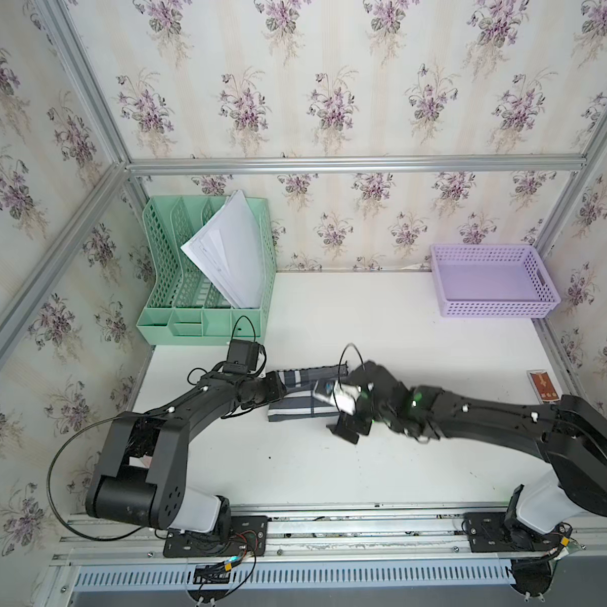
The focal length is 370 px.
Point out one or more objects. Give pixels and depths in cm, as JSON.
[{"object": "green mesh file organizer", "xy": [186, 305], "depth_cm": 110.1}, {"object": "white paper sheets", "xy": [226, 247], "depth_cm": 97.0}, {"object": "small circuit board", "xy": [216, 573], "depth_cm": 72.8}, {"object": "purple plastic basket", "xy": [471, 280], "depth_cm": 123.5}]
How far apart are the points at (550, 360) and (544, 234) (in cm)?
39.7
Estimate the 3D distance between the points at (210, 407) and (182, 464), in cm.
12.2
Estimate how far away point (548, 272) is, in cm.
112.6
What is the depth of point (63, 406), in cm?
77.3
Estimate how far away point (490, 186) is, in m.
1.060
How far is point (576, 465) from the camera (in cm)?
42.7
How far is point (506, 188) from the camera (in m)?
1.068
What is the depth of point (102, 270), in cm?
90.8
